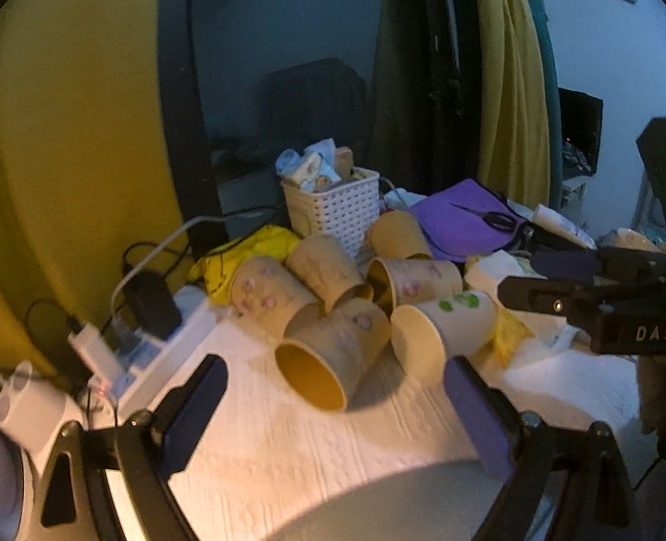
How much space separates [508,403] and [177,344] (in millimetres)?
292

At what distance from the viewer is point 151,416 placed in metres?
0.068

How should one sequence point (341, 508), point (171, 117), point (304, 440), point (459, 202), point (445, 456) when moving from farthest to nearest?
point (459, 202) > point (171, 117) > point (304, 440) > point (445, 456) > point (341, 508)

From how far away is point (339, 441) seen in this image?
7.58 inches

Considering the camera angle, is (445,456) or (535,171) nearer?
(445,456)

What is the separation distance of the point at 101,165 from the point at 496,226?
19.72 inches

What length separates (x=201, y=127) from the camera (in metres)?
0.310

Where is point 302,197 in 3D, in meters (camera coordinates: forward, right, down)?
(0.334, -0.037, -0.087)

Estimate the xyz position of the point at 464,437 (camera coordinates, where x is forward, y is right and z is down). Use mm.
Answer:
(178, 103, 129)

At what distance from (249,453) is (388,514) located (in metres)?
0.116

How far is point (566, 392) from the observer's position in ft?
0.601

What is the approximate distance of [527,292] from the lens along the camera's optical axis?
4.93 inches

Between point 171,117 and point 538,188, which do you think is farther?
point 538,188

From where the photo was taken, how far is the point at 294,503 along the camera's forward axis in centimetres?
15.0

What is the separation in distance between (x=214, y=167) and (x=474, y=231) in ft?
1.253

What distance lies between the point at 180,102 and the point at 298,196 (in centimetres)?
19.9

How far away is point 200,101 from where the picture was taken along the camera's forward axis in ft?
0.960

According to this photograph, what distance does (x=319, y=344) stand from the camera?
191mm

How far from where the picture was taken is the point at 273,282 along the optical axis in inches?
10.75

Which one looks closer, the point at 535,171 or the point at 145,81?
the point at 145,81

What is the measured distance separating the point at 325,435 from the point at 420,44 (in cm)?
105.1

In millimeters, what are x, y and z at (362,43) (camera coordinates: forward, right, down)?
(615, 83, -638)

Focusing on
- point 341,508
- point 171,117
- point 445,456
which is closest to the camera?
point 341,508
